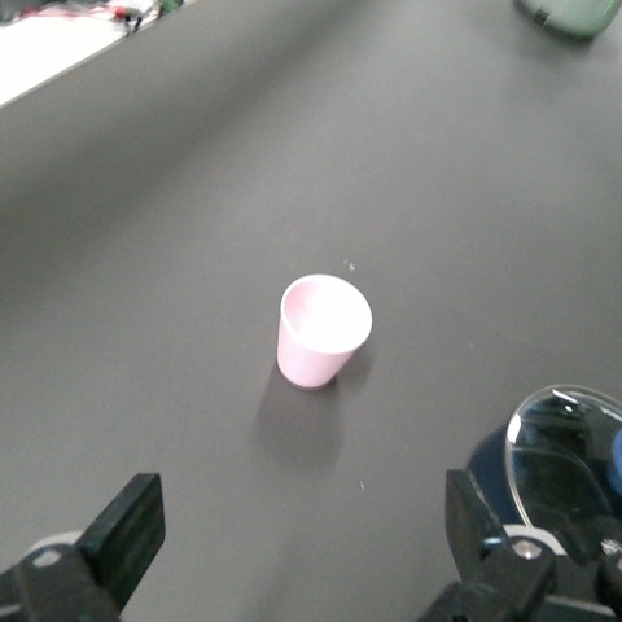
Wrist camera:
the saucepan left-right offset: 8.0 in right
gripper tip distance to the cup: 11.1 in
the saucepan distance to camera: 14.8 in
